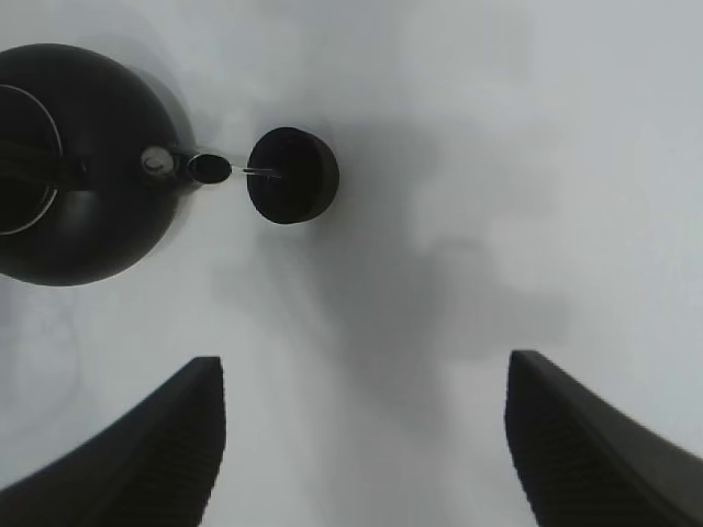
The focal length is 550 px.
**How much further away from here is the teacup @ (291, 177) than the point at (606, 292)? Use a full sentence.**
The distance from the camera to the teacup @ (291, 177) minus the distance to the point at (606, 292) comes out to 52 mm.

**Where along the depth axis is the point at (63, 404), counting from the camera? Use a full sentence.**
In camera coordinates, the point at (63, 404) has a depth of 425 mm.

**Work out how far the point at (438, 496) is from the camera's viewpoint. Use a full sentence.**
Relative to the camera, the point at (438, 496) sits at a depth of 288 mm.

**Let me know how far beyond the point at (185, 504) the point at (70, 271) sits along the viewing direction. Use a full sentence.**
Depth-wise, the point at (70, 271) exceeds the point at (185, 504) by 193 mm.

